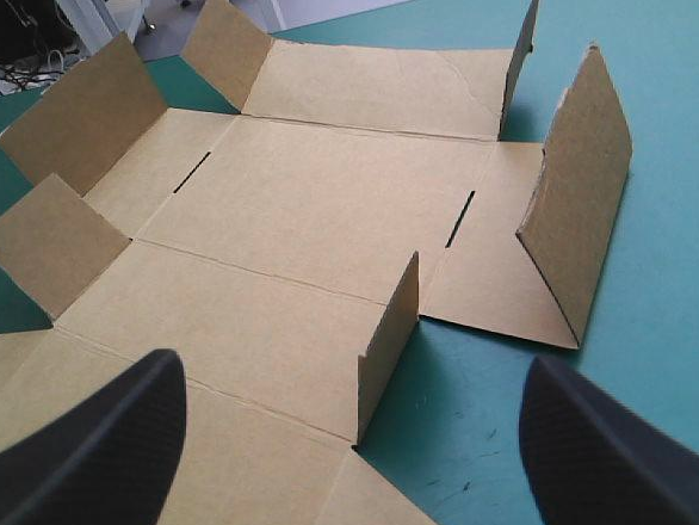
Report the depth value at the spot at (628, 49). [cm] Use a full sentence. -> The estimated depth of the spot at (628, 49) from the camera is 51.3 cm.
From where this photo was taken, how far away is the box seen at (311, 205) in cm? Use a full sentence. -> The range from the camera to the box seen at (311, 205) is 49.0 cm.
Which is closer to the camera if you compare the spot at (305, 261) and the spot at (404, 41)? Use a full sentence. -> Between the spot at (305, 261) and the spot at (404, 41), the one that comes first in depth is the spot at (305, 261).
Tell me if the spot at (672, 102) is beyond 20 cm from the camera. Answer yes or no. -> Yes
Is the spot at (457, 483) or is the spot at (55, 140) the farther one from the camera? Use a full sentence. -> Out of the spot at (457, 483) and the spot at (55, 140), the one further from the camera is the spot at (55, 140).
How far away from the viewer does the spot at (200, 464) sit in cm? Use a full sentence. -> Measured from the camera, the spot at (200, 464) is 37.0 cm away.
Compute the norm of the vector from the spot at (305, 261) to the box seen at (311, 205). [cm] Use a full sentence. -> Going straight from the spot at (305, 261) to the box seen at (311, 205) covers 6.0 cm.
